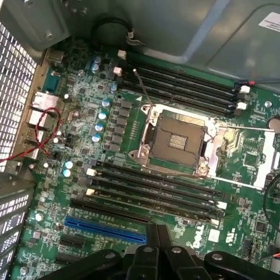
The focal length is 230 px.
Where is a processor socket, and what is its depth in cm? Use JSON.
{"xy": [175, 140], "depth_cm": 26.8}
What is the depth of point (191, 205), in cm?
26.0
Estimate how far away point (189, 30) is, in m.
0.211
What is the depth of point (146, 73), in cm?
27.0
